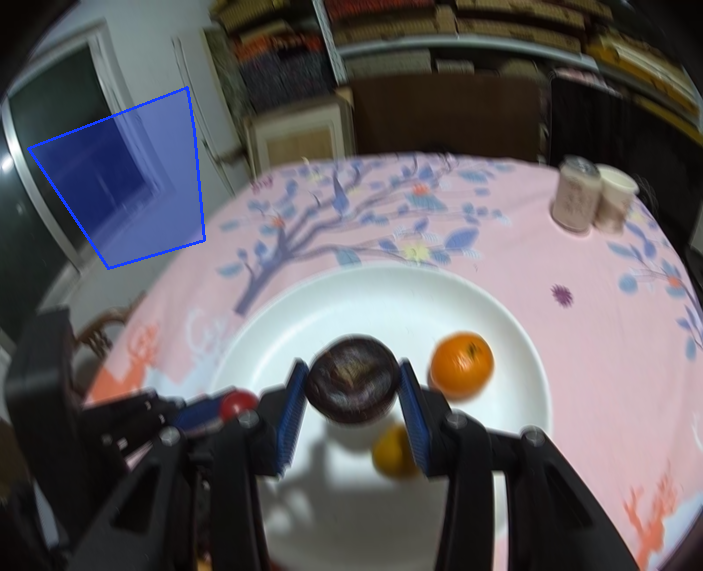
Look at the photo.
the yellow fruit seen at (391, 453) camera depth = 139 millimetres.
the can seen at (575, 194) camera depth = 233 millimetres.
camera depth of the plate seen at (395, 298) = 241 millimetres.
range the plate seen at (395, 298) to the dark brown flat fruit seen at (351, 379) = 141 millimetres.
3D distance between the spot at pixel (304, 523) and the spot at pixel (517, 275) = 298 millimetres.
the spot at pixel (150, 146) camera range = 849 millimetres.
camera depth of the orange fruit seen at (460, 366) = 162 millimetres.
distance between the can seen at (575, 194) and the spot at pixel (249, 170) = 1624 millimetres.
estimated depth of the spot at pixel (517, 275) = 249 millimetres.
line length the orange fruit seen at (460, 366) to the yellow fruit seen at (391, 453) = 70 millimetres.
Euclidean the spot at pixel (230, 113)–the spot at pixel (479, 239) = 1553 millimetres.
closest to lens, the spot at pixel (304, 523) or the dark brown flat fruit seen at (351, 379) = The dark brown flat fruit seen at (351, 379).
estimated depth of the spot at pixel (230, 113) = 1147 millimetres.
